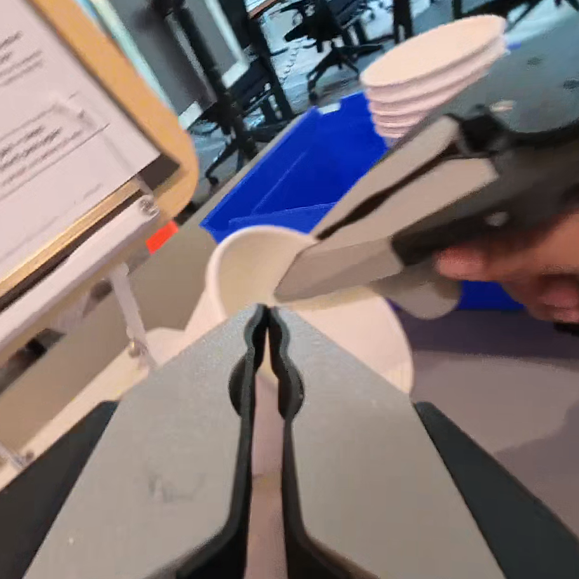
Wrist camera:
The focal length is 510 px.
How far is the spot at pixel x=234, y=372 from where the picture was taken? No need to be exact.
10 cm
Let me know the depth of the spot at pixel x=171, y=396. No need to be exact.
9 cm
How far does the spot at pixel x=479, y=453 sit from the spot at pixel x=334, y=303? No need to be exact.
14 cm
Tell me the distance between the camera and the spot at pixel x=334, y=303. No need to be exact.
22 cm
